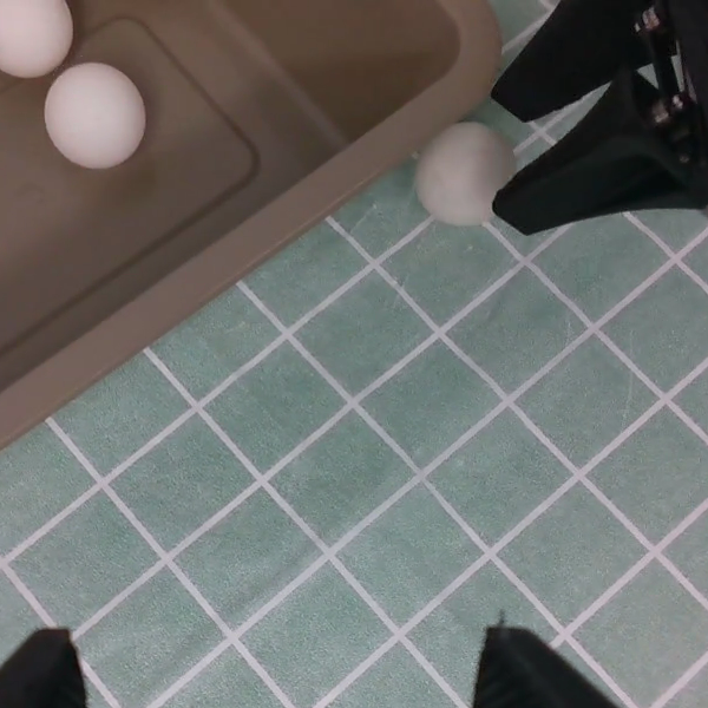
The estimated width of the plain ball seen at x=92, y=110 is 4 cm.
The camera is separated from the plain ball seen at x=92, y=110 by 42 cm.
